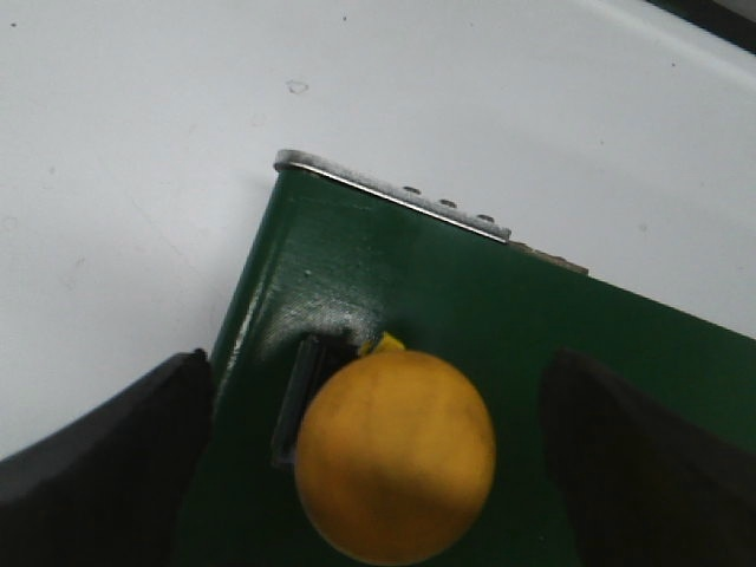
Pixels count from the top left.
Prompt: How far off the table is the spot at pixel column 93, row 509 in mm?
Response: approx. 164mm

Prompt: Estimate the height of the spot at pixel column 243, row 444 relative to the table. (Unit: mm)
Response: approx. 69mm

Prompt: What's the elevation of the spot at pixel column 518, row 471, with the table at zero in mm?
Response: approx. 68mm

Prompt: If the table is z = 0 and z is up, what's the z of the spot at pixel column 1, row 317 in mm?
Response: approx. 0mm

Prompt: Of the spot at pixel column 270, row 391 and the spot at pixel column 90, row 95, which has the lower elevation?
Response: the spot at pixel column 90, row 95

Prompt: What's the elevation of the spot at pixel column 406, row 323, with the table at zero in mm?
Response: approx. 69mm

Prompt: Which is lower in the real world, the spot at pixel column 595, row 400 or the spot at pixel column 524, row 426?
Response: the spot at pixel column 524, row 426

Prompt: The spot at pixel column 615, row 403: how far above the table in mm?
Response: approx. 166mm

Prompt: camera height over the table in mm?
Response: approx. 251mm

